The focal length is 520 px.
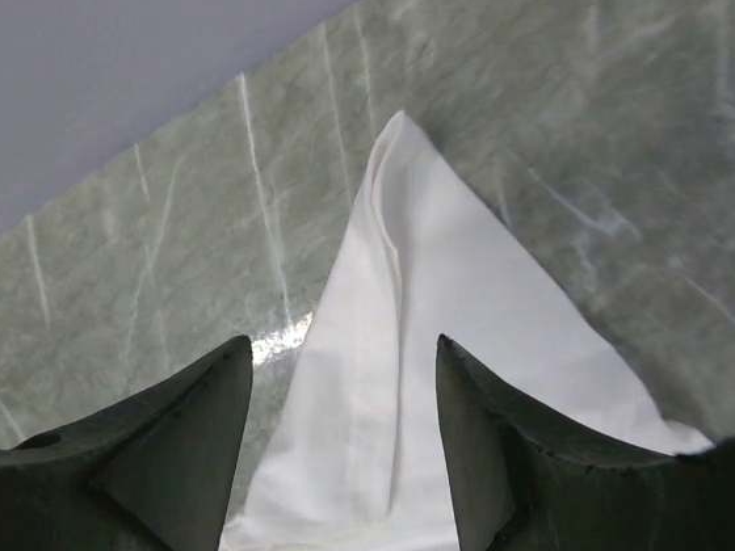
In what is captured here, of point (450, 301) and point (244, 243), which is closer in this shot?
point (450, 301)

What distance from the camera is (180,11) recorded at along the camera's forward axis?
23.6 centimetres

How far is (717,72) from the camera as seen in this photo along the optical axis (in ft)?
0.686

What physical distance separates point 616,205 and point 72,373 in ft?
0.979

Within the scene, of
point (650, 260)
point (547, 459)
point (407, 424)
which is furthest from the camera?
point (407, 424)

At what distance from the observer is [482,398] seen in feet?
0.316

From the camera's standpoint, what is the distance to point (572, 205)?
8.88 inches

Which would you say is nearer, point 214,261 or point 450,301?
point 450,301

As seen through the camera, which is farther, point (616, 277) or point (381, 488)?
point (381, 488)

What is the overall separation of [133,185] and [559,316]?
0.736ft

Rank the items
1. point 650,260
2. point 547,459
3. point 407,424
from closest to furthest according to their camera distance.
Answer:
point 547,459 → point 650,260 → point 407,424

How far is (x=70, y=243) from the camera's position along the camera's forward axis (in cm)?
28.4

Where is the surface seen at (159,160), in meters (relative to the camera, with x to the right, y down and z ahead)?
(-0.109, -0.060, 0.267)

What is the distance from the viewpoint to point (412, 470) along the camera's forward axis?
0.252 m

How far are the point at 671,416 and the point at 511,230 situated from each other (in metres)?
0.107

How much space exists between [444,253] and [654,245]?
0.089 metres

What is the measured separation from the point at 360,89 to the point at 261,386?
155mm

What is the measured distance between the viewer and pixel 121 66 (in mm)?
246

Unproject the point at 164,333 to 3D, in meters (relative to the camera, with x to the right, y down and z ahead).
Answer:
(-0.110, 0.032, 0.276)

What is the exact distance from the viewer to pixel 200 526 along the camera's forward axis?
0.329 feet

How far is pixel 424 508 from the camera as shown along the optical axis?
0.830ft

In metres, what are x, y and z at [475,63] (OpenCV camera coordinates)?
(0.048, -0.093, 0.229)

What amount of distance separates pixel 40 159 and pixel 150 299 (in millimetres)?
93
